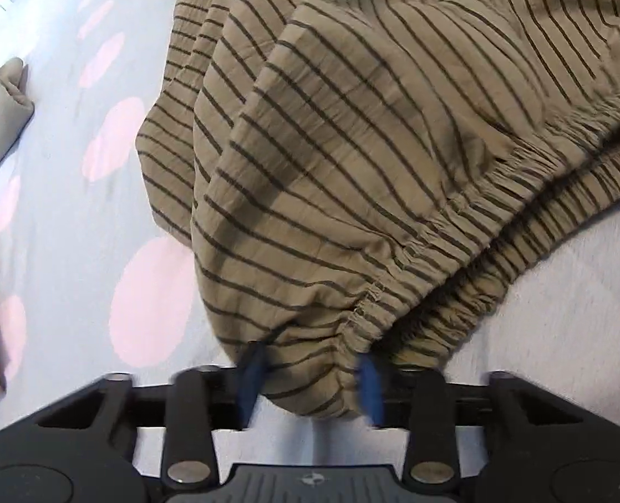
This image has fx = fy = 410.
the point at (227, 334) range from camera - 0.157 metres
camera depth of the point at (245, 238) - 0.157 metres
farther item, the point at (591, 156) vs the point at (426, 29) - The point at (426, 29)
